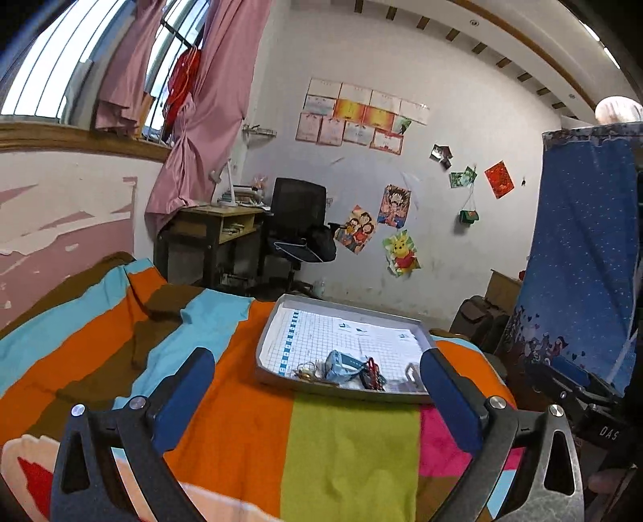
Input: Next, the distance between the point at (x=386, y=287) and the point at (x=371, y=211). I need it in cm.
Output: approx 71 cm
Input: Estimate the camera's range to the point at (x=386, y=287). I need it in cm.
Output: About 227 cm.
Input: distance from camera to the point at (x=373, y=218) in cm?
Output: I'd say 210 cm.
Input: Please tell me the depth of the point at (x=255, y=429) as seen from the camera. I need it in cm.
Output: Approximately 30 cm.
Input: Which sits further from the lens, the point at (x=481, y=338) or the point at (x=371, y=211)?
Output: I think the point at (x=371, y=211).
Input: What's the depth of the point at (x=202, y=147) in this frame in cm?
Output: I'd estimate 121 cm.
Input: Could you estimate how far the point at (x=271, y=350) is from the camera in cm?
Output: About 42 cm from the camera.
